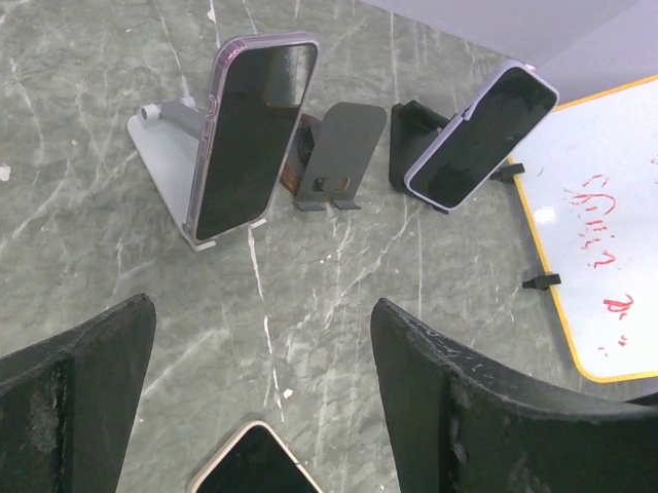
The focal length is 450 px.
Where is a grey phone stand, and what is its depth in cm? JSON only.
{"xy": [336, 141], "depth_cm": 38.0}
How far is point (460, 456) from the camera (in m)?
0.08
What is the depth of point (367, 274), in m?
0.43
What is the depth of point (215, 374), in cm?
32.7
